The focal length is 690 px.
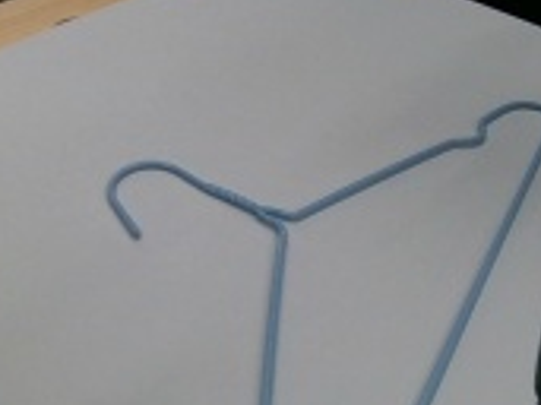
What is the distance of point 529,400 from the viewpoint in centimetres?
30.6

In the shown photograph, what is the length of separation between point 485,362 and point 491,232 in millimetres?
89

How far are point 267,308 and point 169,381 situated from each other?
0.062 metres

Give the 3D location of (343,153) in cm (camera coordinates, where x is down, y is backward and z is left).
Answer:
(-2.9, -42.3, -4.2)

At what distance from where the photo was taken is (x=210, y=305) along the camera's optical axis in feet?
1.061

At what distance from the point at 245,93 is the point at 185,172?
0.310 feet

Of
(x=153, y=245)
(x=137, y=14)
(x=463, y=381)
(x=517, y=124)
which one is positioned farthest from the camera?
(x=137, y=14)

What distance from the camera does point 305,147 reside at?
0.425m

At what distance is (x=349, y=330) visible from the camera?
1.060 feet

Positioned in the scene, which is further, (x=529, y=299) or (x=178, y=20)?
(x=178, y=20)

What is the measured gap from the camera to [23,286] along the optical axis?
0.317 metres

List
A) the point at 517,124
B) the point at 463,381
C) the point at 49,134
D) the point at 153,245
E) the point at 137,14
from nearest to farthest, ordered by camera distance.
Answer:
1. the point at 463,381
2. the point at 153,245
3. the point at 49,134
4. the point at 517,124
5. the point at 137,14

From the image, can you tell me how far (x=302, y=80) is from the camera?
0.479m

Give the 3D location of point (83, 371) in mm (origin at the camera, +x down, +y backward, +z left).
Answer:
(73, -287, 81)

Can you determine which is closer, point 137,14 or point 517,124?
point 517,124

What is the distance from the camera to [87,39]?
49.5cm

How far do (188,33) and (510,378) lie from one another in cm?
33.0

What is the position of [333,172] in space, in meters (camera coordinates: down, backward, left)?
(-0.017, -0.409, -0.035)

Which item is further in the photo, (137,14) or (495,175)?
(137,14)

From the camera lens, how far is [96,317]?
30.9 centimetres

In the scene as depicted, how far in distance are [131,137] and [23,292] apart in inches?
5.25

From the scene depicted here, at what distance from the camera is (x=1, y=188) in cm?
36.7

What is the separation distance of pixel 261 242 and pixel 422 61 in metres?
0.227
